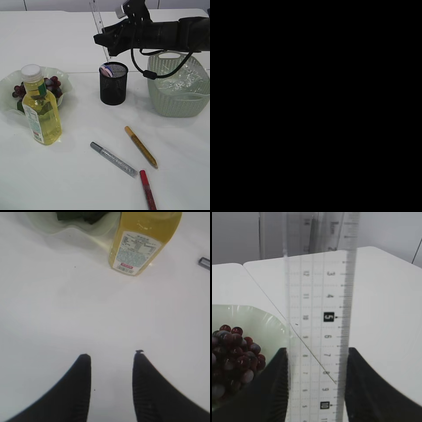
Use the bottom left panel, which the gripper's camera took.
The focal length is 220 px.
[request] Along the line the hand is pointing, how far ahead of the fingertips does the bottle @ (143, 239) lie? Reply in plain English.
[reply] The axial distance from the jaws to the bottle @ (143, 239) is 14.0 centimeters.
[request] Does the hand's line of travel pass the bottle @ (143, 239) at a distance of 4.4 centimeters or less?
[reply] no
